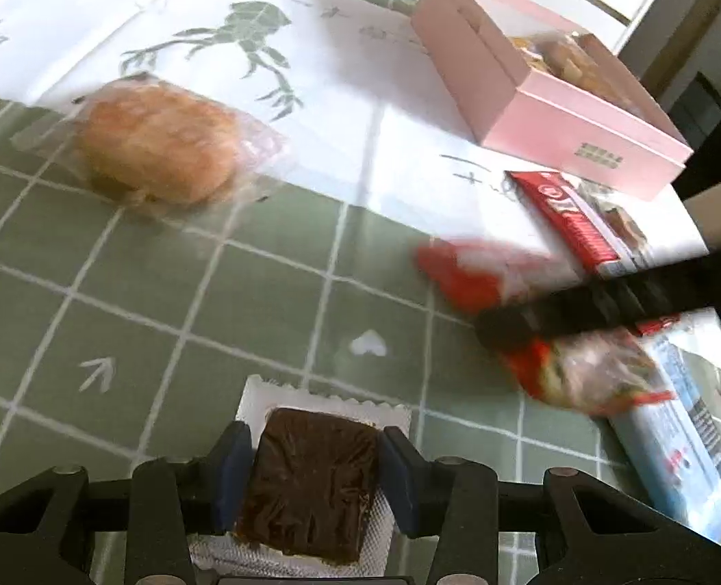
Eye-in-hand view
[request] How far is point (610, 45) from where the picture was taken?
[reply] about 122.7 cm
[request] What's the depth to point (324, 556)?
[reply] about 12.5 cm
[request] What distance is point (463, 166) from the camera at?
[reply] about 30.9 cm
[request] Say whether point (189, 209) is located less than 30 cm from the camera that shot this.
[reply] yep
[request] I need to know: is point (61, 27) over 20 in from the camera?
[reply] nope
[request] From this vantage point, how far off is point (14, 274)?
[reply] about 16.4 cm
